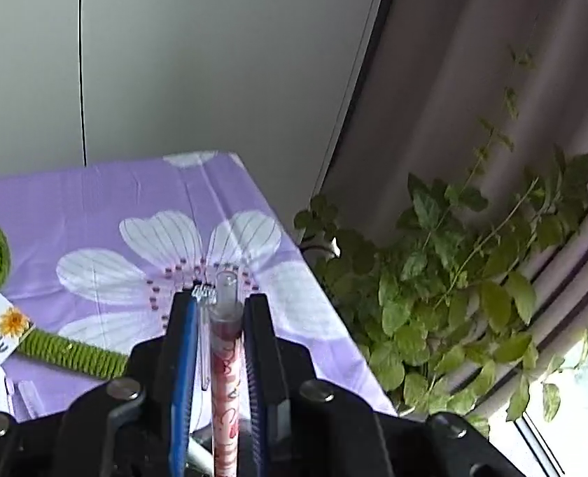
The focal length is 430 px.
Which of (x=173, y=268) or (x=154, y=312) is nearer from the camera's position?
(x=154, y=312)

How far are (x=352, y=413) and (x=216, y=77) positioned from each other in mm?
694

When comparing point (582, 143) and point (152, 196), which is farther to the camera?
point (582, 143)

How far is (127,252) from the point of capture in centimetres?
38.4

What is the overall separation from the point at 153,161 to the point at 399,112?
0.548 meters

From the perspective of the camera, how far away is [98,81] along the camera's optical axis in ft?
1.888

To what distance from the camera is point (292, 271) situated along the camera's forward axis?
421mm

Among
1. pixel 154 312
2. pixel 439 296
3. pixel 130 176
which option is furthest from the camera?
pixel 439 296

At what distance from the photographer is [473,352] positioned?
25.28 inches

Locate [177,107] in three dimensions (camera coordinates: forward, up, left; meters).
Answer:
(0.687, 0.223, 0.195)

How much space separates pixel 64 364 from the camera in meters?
0.277

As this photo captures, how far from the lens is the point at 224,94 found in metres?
0.717

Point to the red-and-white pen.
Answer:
(227, 414)

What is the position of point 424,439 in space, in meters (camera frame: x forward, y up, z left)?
(0.072, -0.038, -0.026)

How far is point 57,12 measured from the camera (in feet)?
1.521

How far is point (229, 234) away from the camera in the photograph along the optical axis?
434 millimetres

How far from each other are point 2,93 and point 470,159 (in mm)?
780

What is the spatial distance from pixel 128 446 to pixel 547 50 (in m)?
0.690
